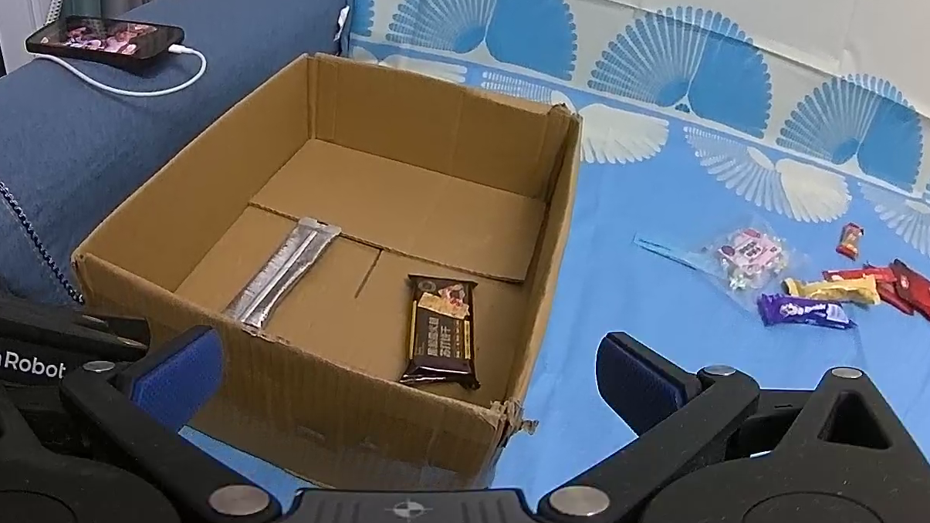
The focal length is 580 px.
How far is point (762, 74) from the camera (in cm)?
70.9
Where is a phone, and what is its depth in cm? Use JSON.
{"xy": [106, 35], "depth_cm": 50.2}
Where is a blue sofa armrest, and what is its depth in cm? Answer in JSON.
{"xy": [106, 135], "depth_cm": 43.9}
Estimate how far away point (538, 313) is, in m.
0.321
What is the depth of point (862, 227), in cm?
60.5
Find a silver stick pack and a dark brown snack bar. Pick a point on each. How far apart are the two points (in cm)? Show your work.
Silver stick pack: at (285, 271), depth ≈ 46.2 cm
Dark brown snack bar: at (443, 332), depth ≈ 41.2 cm
Difference in the image plane ≈ 13.1 cm
Depth difference = 46.2 - 41.2 = 5.0 cm
Straight-line distance = sqrt(difference in the image plane^2 + depth difference^2) = sqrt(13.1^2 + 5.0^2) = 14.0 cm
